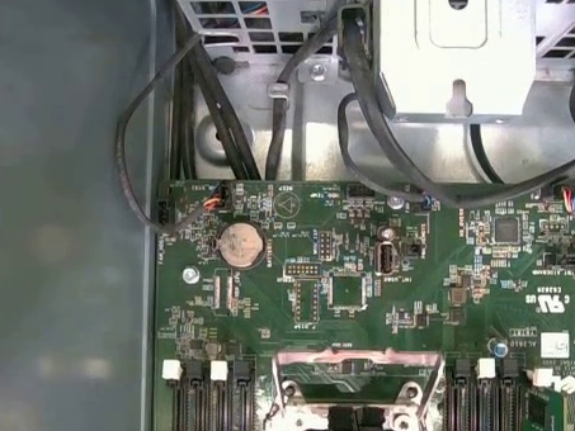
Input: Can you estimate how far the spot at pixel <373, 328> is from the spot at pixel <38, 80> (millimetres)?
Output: 163 mm
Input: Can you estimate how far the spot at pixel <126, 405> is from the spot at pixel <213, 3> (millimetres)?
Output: 166 mm
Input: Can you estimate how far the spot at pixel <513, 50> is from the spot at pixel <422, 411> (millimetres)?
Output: 154 mm
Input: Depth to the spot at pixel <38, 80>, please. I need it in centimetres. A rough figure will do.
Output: 14 cm
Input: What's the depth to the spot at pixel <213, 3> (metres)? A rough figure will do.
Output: 0.20 m
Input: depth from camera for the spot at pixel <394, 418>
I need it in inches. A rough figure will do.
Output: 8 in
